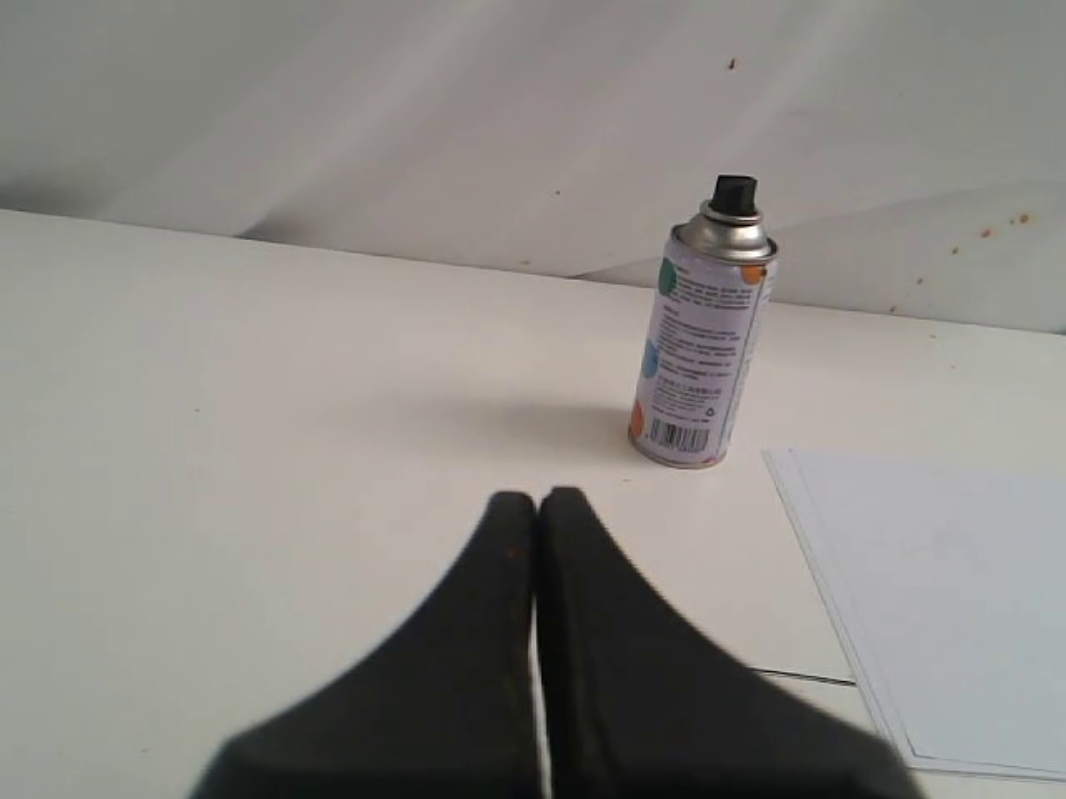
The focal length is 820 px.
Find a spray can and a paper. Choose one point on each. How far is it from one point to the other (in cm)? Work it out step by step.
Spray can: at (700, 352), depth ≈ 44.9 cm
Paper: at (951, 598), depth ≈ 40.5 cm
Offset across the image ≈ 16.5 cm
Depth offset = 44.9 - 40.5 = 4.4 cm
Distance = √(offset across the image² + depth offset²) = √(16.5² + 4.4²) = 17.1 cm
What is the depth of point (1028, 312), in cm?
70.3
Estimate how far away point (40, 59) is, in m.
0.66
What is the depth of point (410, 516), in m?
0.42
